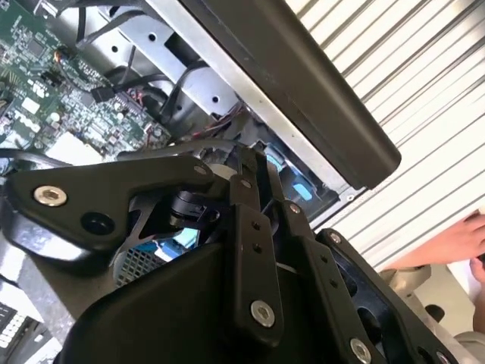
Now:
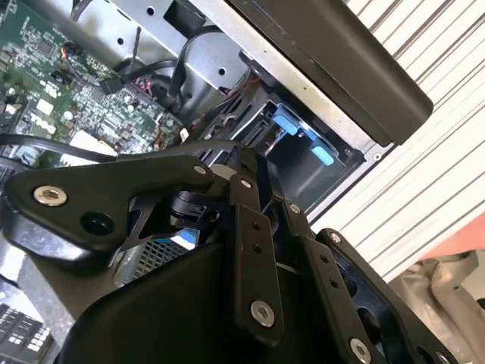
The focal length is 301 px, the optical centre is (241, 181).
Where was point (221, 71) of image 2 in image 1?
[215, 99]
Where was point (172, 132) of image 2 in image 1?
[159, 141]
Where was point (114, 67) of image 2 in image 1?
[105, 74]
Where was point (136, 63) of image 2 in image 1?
[130, 73]
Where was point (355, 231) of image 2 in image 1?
hidden
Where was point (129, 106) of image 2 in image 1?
[118, 113]
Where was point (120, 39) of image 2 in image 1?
[114, 47]
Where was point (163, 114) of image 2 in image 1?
[152, 123]
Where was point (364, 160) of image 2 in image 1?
[339, 199]
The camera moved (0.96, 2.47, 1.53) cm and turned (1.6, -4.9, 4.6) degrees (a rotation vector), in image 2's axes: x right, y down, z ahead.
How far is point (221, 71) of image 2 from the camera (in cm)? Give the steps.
Same point in image 1: (215, 99)
Lens distortion: small
Without the rotation = (215, 99) rotated by (-1.6, 4.9, -4.6) degrees = (235, 110)
Shift in y = 110 - 71 = 39 px
Pixels from centre = 110 - 181 = -71 px
Depth = (focal length × move down - pixels from centre × move ahead) / shift = (301 × 2.47 - (-71) × 1.53) / 39 = (743.47 - (-108.63)) / 39 = 852.1 / 39 = 21.8 cm
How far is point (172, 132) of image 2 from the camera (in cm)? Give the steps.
Same point in image 1: (159, 141)
Lens distortion: small
Without the rotation = (159, 141) rotated by (-1.6, 4.9, -4.6) degrees = (184, 156)
Shift in y = 156 - 132 = 24 px
Pixels from centre = 156 - 181 = -25 px
Depth = (focal length × move down - pixels from centre × move ahead) / shift = (301 × 2.47 - (-25) × 1.53) / 24 = (743.47 - (-38.25)) / 24 = 781.72 / 24 = 32.6 cm
